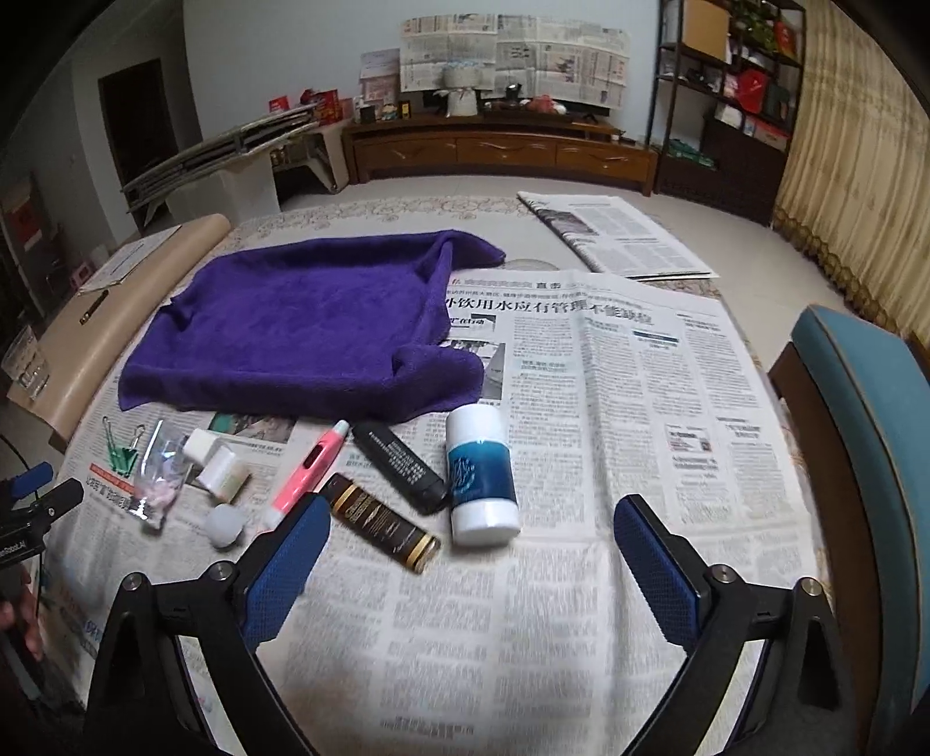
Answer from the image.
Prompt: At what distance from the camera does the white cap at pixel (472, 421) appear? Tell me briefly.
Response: The white cap at pixel (472, 421) appears at a camera distance of 8.0 inches.

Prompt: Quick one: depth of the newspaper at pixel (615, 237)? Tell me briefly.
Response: The newspaper at pixel (615, 237) lies at roughly 16.5 inches from the camera.

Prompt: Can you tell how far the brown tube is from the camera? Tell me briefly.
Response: The brown tube sits 7.1 inches from the camera.

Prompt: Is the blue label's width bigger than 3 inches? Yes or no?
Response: No

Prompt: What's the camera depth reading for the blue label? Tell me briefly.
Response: In this image, the depth of the blue label is roughly 7.2 inches.

